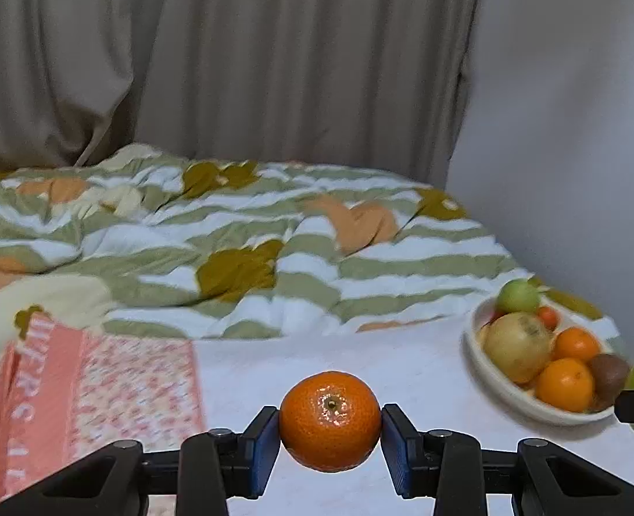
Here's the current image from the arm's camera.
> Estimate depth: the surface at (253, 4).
Approximately 1.172 meters.
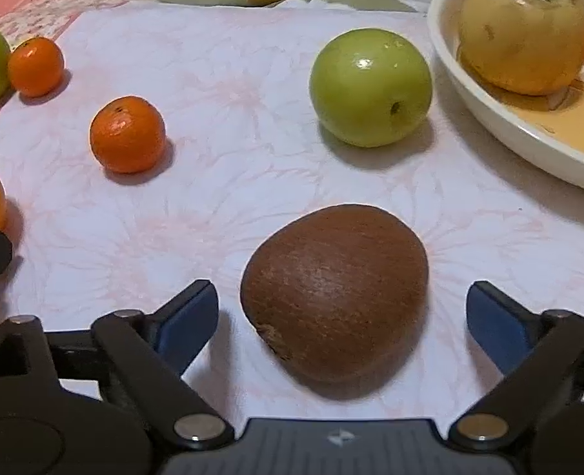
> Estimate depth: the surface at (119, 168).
Approximately 0.206 meters.
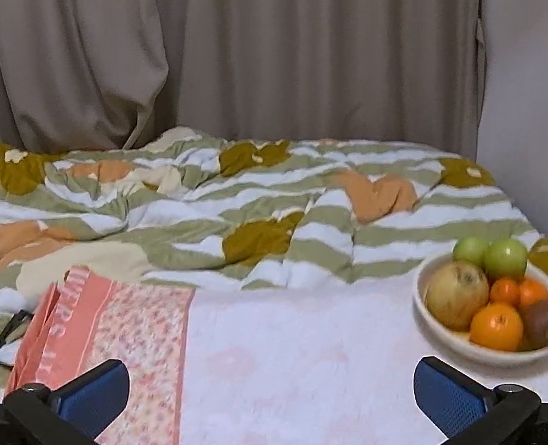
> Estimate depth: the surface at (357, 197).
Approximately 1.058 meters.
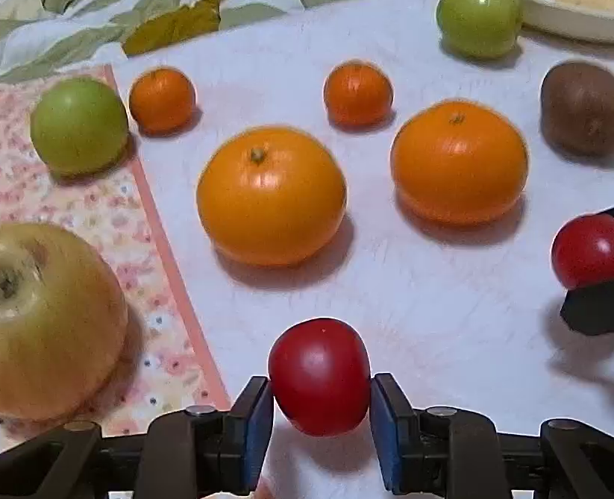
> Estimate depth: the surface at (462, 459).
Approximately 0.087 meters.
